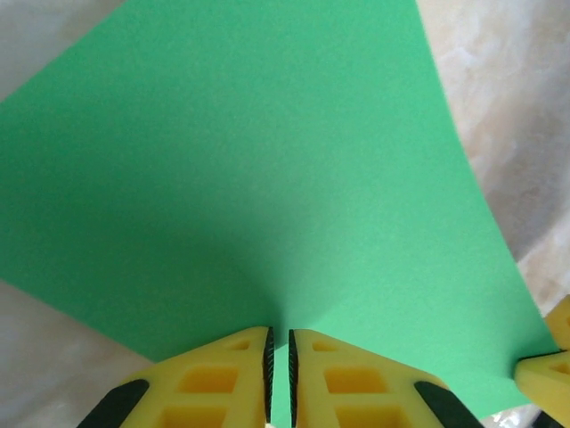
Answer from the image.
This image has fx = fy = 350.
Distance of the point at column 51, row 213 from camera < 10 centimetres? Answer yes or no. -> Yes
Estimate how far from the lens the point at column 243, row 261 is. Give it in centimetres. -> 8.9
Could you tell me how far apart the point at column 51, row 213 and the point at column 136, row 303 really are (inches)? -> 1.0
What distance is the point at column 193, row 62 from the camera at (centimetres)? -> 7.0
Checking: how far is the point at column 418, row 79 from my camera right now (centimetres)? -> 10.3
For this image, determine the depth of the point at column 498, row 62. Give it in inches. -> 4.9
